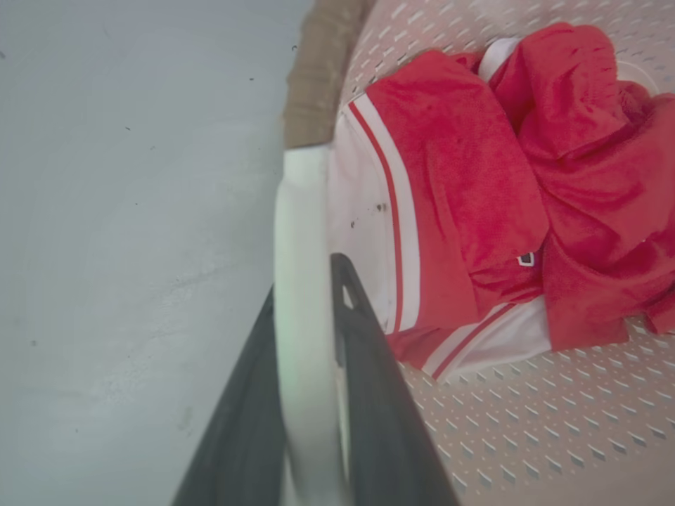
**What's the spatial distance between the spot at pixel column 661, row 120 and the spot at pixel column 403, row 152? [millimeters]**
Approximately 143 mm.

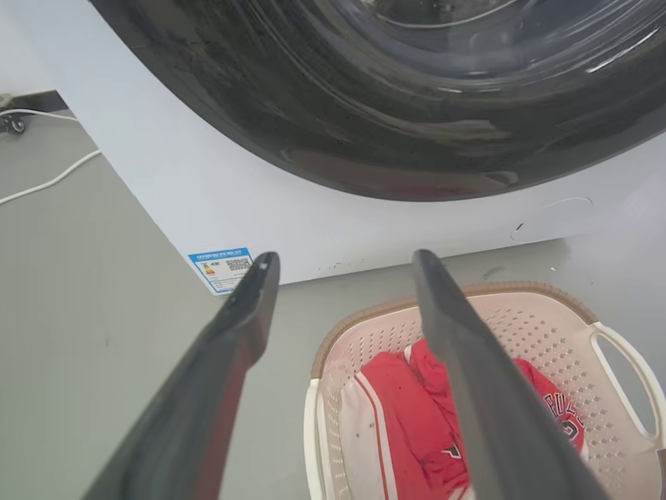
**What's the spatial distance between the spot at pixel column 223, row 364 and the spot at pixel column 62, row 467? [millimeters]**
Approximately 551 mm.

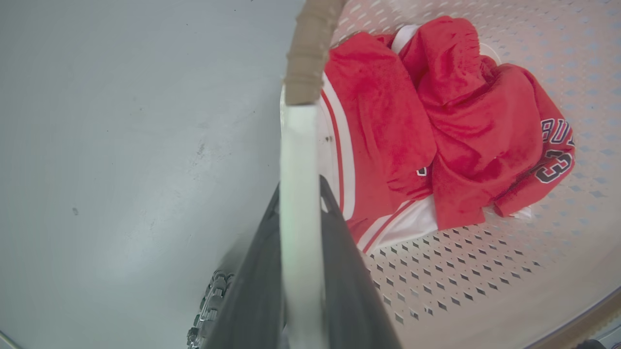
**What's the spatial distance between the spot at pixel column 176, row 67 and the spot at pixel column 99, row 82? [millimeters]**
Approximately 129 mm.

